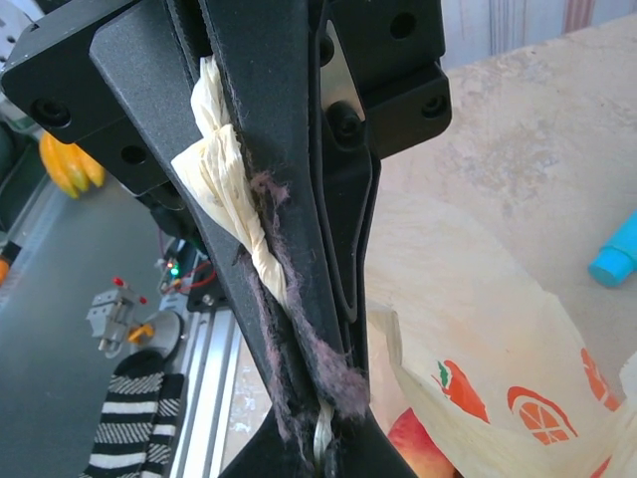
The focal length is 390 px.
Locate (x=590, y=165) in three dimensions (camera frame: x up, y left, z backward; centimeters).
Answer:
(7.3, -28.3, -40.1)

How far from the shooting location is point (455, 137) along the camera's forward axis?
49.2cm

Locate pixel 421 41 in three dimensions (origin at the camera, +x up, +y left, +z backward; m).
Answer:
(0.055, -0.029, -0.109)

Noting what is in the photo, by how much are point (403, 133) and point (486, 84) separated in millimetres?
479

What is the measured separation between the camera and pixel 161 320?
47.9cm

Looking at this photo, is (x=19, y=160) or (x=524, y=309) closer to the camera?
(x=524, y=309)

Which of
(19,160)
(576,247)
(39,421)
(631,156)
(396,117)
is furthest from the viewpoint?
(19,160)

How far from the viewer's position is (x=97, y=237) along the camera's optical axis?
65.7 centimetres

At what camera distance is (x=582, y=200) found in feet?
1.255

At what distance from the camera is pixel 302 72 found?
0.204 feet

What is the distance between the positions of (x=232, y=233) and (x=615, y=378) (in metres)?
0.345

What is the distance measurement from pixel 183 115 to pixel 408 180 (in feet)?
1.436

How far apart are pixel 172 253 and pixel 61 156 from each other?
35.5 cm

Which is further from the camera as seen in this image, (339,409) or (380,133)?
(380,133)

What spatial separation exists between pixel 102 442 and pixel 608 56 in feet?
2.409

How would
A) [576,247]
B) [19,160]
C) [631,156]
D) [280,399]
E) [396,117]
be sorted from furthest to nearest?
[19,160], [631,156], [576,247], [396,117], [280,399]

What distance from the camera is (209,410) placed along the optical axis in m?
0.398

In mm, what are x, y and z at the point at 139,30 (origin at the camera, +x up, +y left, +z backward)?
(38, 32, -71)

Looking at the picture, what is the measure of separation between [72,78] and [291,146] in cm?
6.3

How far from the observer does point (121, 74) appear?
7.0 cm

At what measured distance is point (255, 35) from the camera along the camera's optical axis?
62 millimetres

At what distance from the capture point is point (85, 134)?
101 mm

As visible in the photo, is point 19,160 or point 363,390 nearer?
point 363,390
